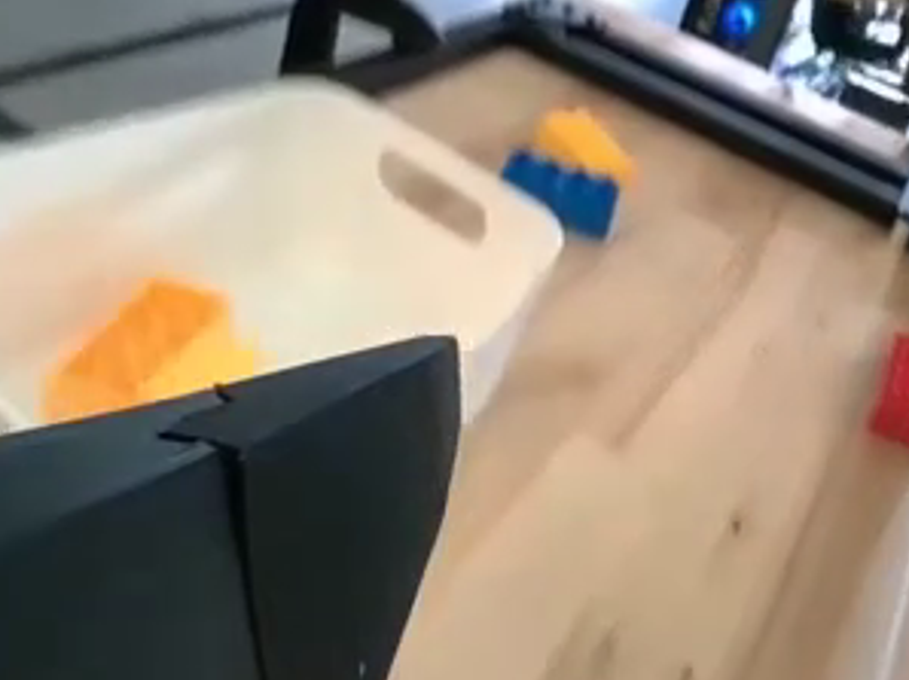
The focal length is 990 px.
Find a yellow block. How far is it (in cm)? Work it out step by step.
Location: (578, 144)
Edges: (537, 125), (630, 156)
Span in the image = √((630 - 537)² + (156 - 125)²) = 98 px
Real span ≈ 5.9 cm
Depth = focal length · real span / span in the image = 990 · 5.9 / 98 = 59.6 cm
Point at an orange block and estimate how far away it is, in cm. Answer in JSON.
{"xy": [172, 349], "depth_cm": 34.1}
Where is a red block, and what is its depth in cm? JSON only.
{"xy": [904, 410], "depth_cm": 46.3}
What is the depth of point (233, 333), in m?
0.36
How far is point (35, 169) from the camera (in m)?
0.31
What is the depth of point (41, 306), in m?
0.33
